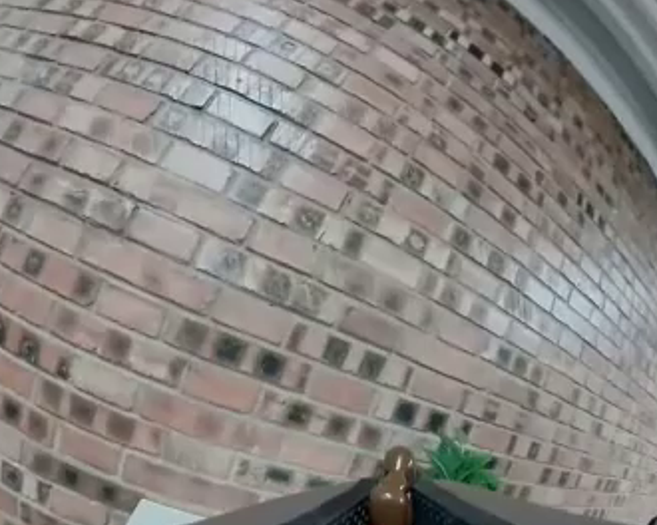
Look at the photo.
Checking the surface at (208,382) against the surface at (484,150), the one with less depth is the surface at (208,382).
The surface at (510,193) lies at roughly 628 mm from the camera.
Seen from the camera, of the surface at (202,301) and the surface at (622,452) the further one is the surface at (622,452).
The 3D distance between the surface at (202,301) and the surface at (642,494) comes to 1807 mm.
